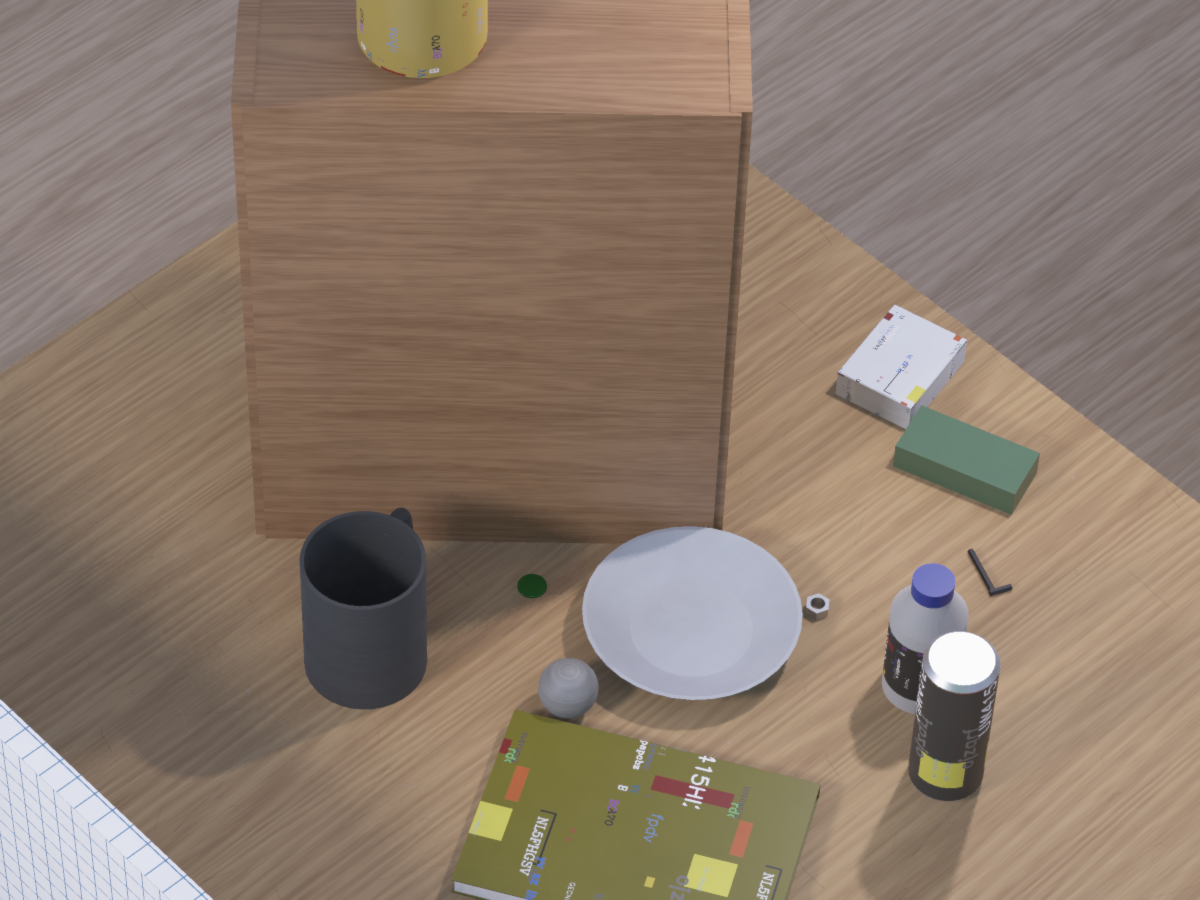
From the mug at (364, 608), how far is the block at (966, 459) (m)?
0.50 meters
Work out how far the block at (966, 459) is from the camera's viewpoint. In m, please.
3.18 meters
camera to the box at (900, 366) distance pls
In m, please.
3.23 meters
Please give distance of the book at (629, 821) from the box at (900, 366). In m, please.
0.46 meters
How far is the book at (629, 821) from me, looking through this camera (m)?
2.97 meters
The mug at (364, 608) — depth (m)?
2.96 meters
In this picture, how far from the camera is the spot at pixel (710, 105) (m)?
2.82 meters
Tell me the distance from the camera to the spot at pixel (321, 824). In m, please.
2.98 meters
